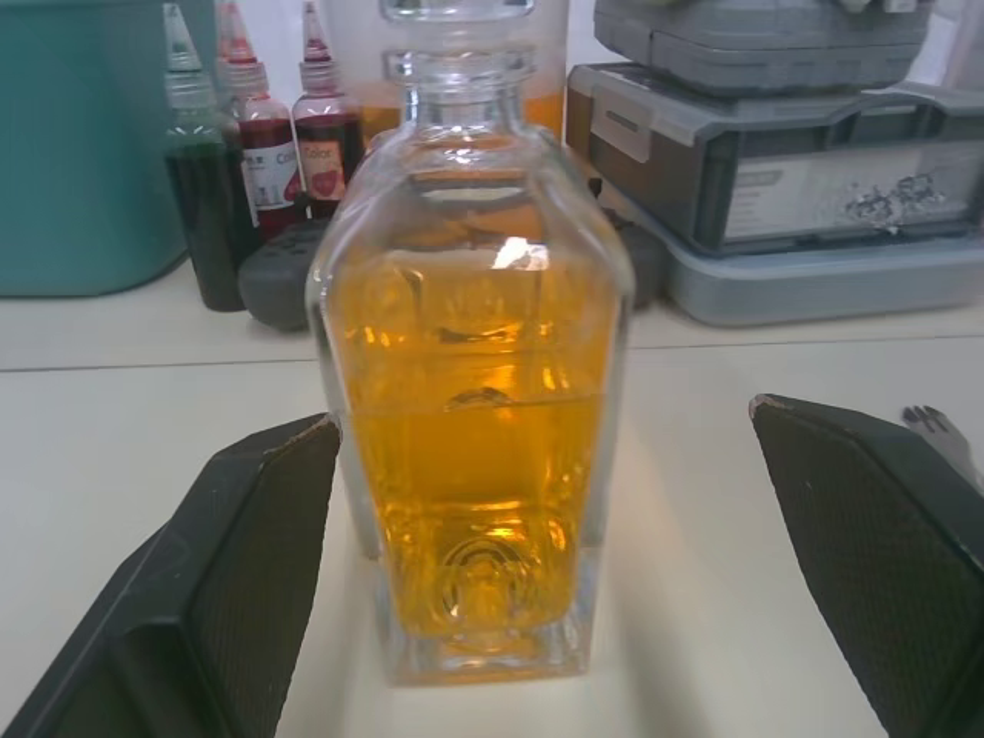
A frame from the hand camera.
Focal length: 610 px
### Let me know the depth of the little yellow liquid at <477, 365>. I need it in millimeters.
109 mm

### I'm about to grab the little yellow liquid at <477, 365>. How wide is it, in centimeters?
4.7 cm

